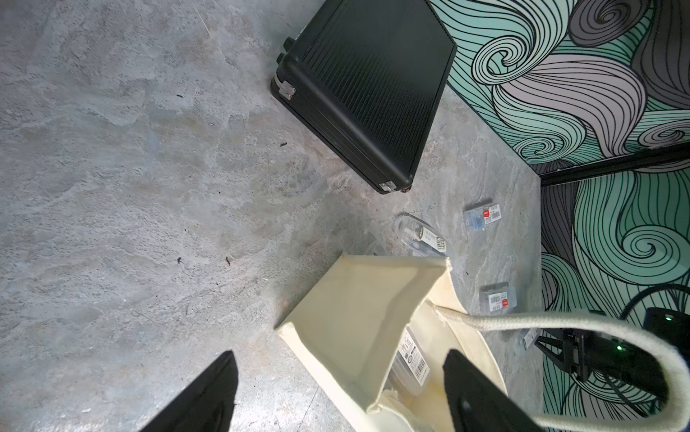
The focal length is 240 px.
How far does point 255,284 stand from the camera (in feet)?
0.868

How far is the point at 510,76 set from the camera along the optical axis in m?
0.531

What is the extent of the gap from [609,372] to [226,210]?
67.0 centimetres

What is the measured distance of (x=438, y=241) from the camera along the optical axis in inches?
16.53

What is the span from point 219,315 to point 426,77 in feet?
1.354

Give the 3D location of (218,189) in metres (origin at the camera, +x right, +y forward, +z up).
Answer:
(-0.129, 0.256, 0.031)

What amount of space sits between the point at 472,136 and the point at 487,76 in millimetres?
121

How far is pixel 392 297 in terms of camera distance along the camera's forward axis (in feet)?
0.669

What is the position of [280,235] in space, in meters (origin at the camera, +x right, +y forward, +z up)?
(-0.071, 0.286, -0.017)

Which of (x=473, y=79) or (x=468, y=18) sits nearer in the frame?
(x=468, y=18)

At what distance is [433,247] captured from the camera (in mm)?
410

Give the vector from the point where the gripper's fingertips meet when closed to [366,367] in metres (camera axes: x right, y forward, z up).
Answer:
(0.018, 0.073, -0.045)

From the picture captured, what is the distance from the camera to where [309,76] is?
10.15 inches

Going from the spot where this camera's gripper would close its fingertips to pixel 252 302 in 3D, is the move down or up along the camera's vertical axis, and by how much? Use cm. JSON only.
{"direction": "down", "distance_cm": 3.2}

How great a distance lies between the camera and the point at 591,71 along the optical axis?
489 millimetres

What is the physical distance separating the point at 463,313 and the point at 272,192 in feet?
0.752

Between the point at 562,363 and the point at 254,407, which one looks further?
the point at 562,363

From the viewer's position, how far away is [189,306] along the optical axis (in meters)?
0.231

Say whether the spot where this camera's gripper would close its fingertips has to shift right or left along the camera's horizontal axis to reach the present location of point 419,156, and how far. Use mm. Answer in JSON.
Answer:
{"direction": "right", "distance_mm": 112}

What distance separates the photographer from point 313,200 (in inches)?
12.38

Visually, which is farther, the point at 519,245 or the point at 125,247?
the point at 519,245

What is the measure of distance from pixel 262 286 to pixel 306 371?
0.109m

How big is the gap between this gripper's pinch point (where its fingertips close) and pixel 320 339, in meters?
0.134

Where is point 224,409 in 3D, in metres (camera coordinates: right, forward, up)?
(-0.040, 0.083, -0.061)

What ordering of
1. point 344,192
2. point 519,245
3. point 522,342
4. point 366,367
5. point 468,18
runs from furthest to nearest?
point 519,245 > point 522,342 > point 468,18 > point 344,192 > point 366,367

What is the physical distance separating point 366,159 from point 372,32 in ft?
0.523

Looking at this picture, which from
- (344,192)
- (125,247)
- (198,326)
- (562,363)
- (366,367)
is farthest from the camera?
(562,363)
